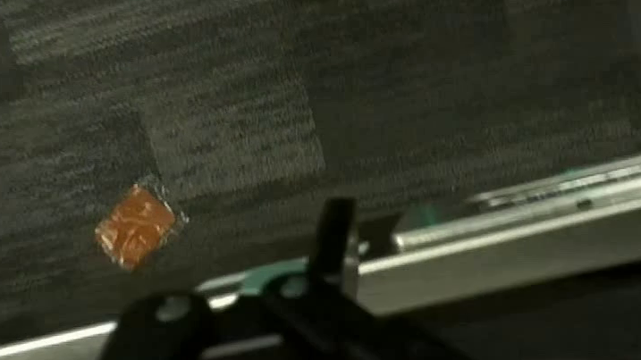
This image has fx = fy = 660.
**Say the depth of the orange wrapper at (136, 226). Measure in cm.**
140.9 cm

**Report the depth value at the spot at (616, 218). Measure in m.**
0.232 m

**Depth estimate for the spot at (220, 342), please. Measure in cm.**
11.2 cm

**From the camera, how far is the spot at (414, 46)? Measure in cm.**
121.8 cm

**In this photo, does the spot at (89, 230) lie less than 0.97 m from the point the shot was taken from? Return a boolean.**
false

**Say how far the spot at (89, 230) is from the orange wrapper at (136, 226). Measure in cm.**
10.2 cm

